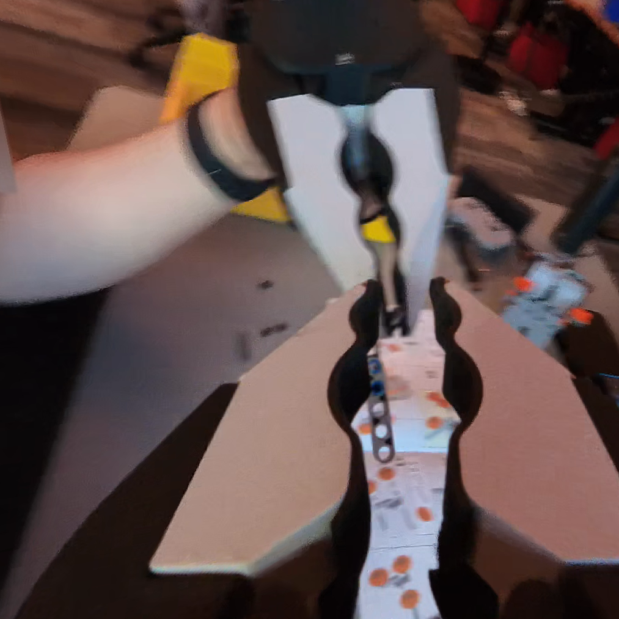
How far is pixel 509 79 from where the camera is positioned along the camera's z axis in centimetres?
344.1

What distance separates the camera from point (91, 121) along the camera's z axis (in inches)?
26.02

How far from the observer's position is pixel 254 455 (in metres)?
0.08

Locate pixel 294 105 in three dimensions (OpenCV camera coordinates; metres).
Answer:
(-0.003, -0.079, 0.200)

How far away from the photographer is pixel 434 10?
405.4 centimetres

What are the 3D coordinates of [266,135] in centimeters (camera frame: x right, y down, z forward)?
(-1.3, -6.5, 19.6)

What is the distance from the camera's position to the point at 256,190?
332 mm

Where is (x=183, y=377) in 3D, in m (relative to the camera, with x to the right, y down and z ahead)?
(-0.099, 0.059, 0.450)

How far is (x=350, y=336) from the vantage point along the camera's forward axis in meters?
0.11

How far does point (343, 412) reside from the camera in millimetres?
98

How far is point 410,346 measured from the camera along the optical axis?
0.52 meters

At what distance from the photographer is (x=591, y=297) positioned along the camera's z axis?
0.67m
